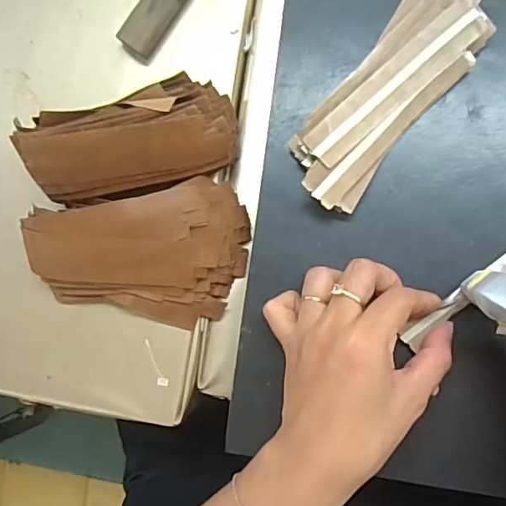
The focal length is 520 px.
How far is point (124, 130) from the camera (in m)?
0.309
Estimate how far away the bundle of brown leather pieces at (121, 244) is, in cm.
34.2
